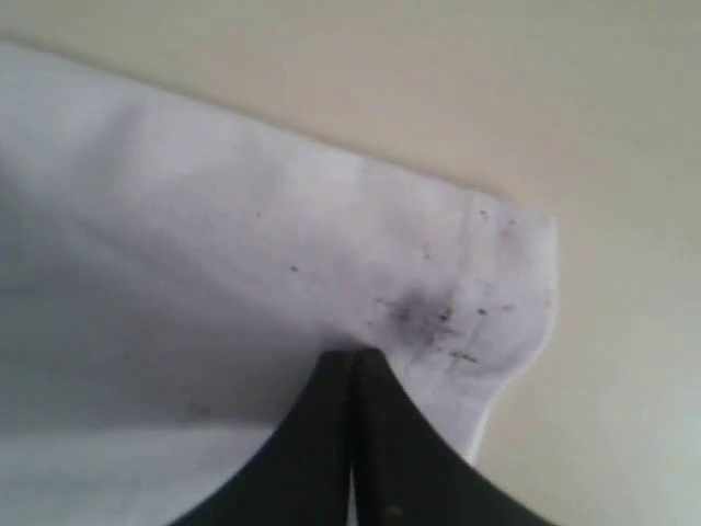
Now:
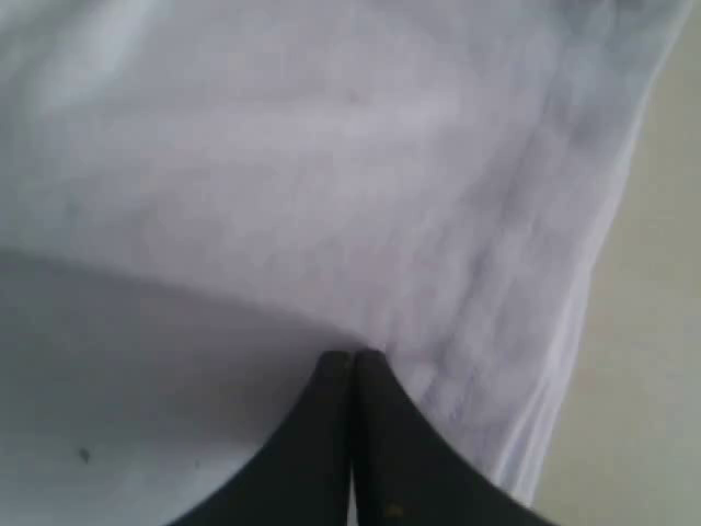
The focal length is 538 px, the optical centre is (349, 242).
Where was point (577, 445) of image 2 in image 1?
out of view
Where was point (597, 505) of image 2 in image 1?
out of view
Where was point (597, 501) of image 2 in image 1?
out of view
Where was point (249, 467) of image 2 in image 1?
on the gripper
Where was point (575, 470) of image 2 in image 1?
out of view
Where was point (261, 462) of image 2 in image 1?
on the gripper
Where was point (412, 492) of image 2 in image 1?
on the gripper
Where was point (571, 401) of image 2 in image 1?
out of view
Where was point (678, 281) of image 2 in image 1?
out of view
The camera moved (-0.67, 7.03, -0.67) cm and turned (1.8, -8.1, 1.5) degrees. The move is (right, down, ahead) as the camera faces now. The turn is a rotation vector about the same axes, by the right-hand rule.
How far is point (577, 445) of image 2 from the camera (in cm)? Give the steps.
Same point in image 1: out of view, so can't triangulate
Estimated depth ≈ 13.1 cm
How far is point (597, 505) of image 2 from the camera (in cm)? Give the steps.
Same point in image 1: out of view, so can't triangulate
Estimated depth ≈ 13.1 cm
